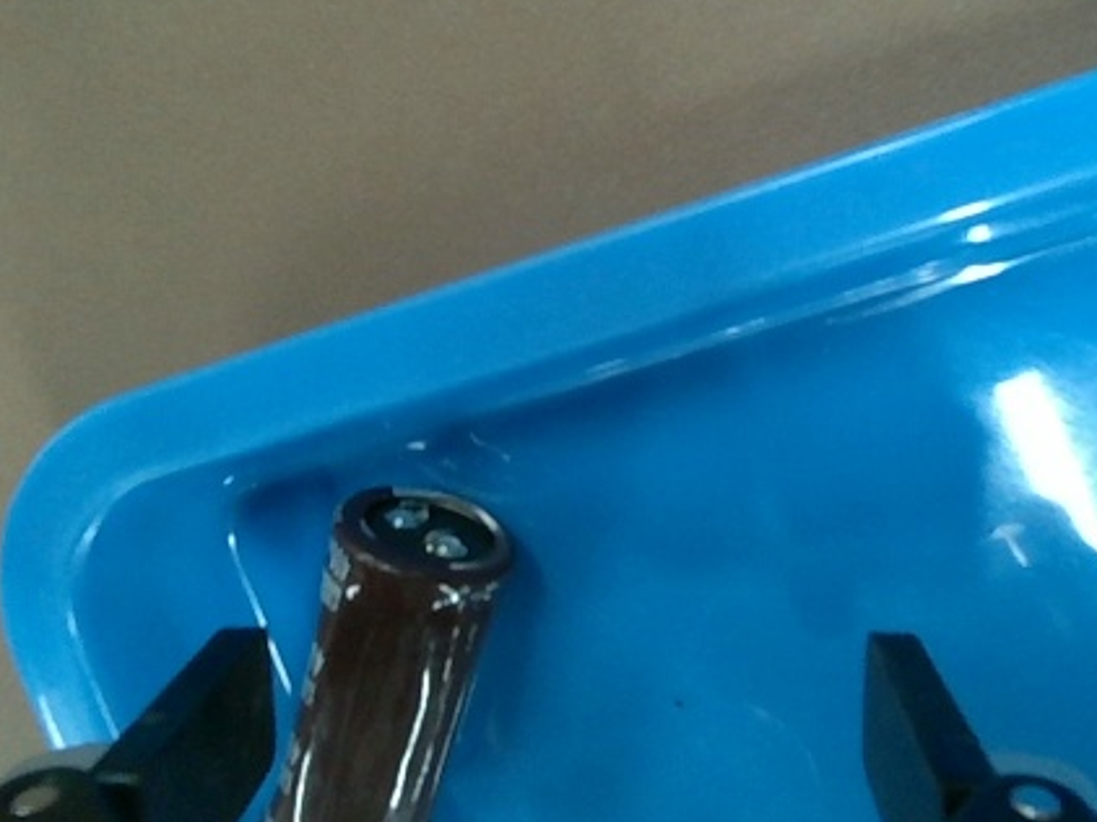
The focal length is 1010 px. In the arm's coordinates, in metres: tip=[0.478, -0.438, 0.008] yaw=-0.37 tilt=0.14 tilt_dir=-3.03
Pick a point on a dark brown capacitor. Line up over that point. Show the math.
Dark brown capacitor: pixel (383, 688)
Going straight down, the gripper lands at: (581, 653)
Error right in the picture ≈ -0.025 m
Error up in the picture ≈ 0.007 m, ignoring height (the point only appears below the landing spot because of the viewpoint)
Picture right, in the arm's axes = (cos(yaw), sin(yaw)) = (cos(-0.37), sin(-0.37)) = (0.932, -0.362)
Picture up, in the arm's axes = (-sin(yaw), cos(yaw)) = (0.362, 0.932)
Move = error right × picture right + error up × picture up = -0.025 × (0.932, -0.362) + 0.007 × (0.362, 0.932) = (-0.021, 0.016) m
Target = tip + move = (0.478, -0.438) + (-0.021, 0.016) = (0.457, -0.422) m
Length of the move = √((-0.021)² + 0.016²) = 0.026 m
Lined up already (within 0.02 m)? 0.026 ≥ 0.02, so no
